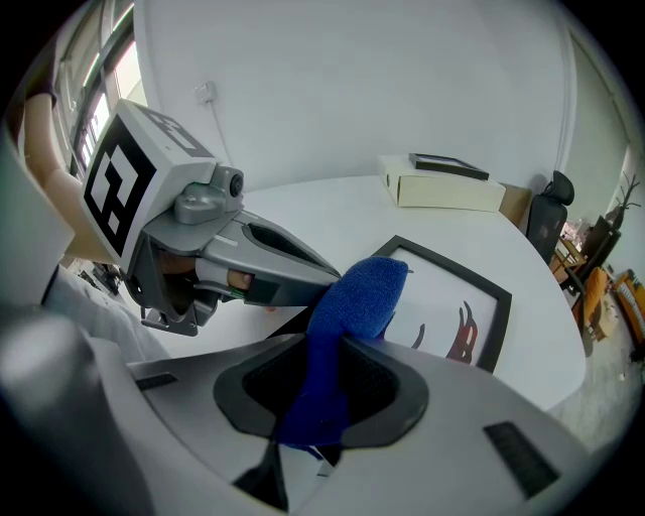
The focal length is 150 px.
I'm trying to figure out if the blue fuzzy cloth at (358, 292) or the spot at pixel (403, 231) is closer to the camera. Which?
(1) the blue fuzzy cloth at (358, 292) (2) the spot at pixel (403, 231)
(1) the blue fuzzy cloth at (358, 292)
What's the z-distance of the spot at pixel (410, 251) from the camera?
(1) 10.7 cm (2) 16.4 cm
(2) 16.4 cm
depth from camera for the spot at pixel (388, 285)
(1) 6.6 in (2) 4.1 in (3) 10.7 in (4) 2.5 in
(2) 4.1 in
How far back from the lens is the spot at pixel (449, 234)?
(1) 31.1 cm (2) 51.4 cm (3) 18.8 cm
(3) 18.8 cm
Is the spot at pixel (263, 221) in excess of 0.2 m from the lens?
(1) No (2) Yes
(1) No
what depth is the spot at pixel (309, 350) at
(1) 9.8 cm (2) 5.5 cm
(1) 9.8 cm
